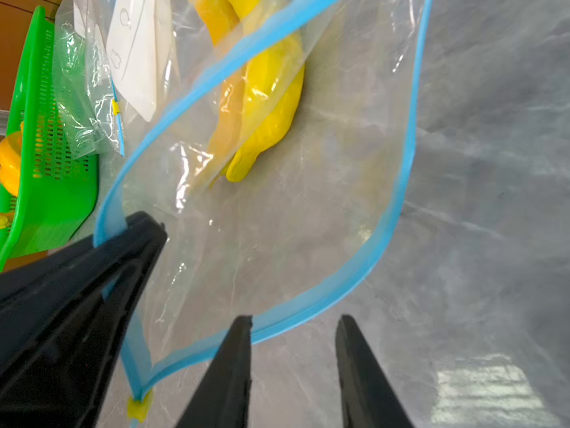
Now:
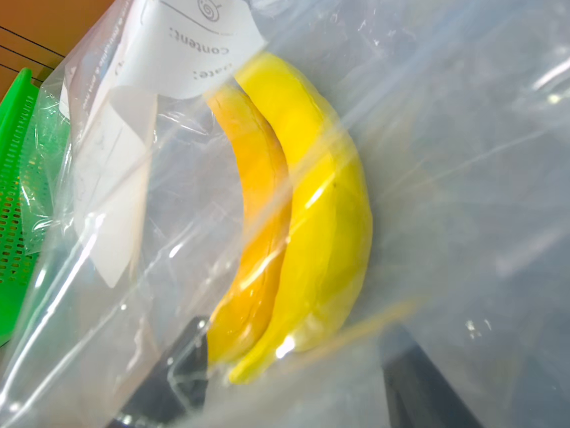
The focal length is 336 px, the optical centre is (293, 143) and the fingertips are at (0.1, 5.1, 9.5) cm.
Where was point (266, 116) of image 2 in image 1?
[229, 0]
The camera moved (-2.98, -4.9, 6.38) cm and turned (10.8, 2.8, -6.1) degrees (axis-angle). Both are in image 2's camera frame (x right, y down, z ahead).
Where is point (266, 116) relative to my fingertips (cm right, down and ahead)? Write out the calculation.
In image 1: (229, 0)
Lens distortion: small, but non-square pixels can throw off triangulation
Estimated depth ≈ 16.3 cm
Right of the camera = (x − centre x) × depth / focal length = (266 − 293) × 16.3 / 336 = -1.3 cm
Down from the camera = (y − centre y) × depth / focal length = (116 − 143) × 16.3 / 336 = -1.3 cm
From the fingertips = (right, down, depth) − fingertips = (-1.3, -1.3, 16.3) − (0.1, 5.1, 9.5) = (-1.4, -6.4, 6.8) cm
Would closing now pinch that exact spot? no
